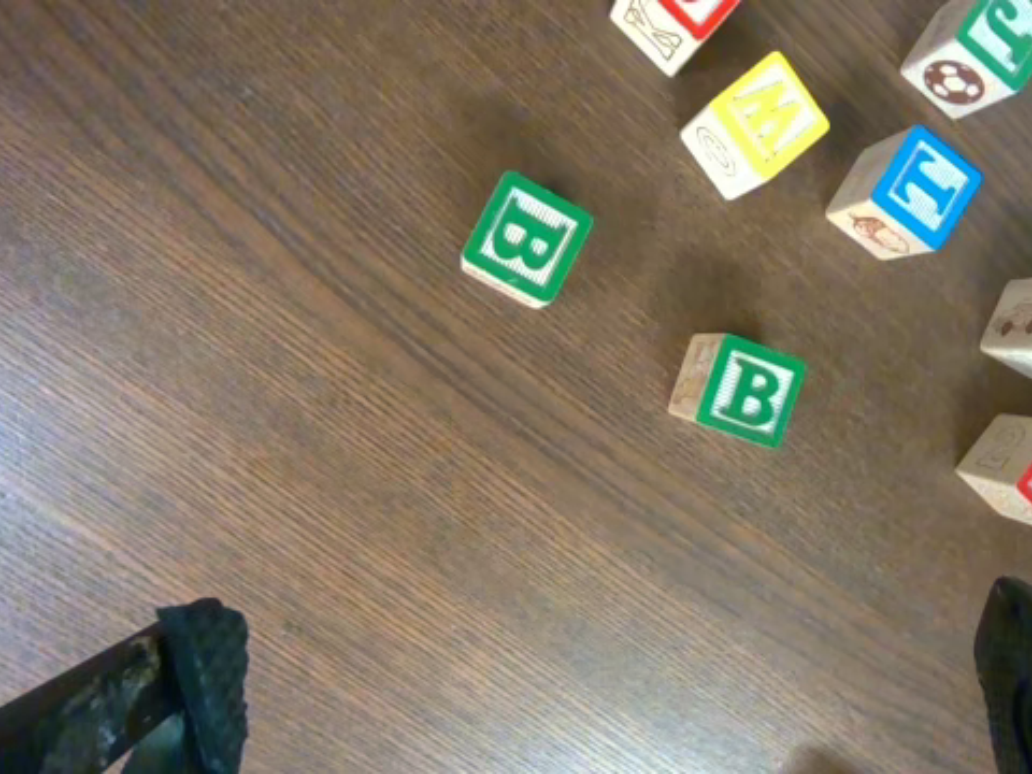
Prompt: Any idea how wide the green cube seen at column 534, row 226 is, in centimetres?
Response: 2.9

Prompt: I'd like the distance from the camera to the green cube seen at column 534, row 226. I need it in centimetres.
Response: 20.7

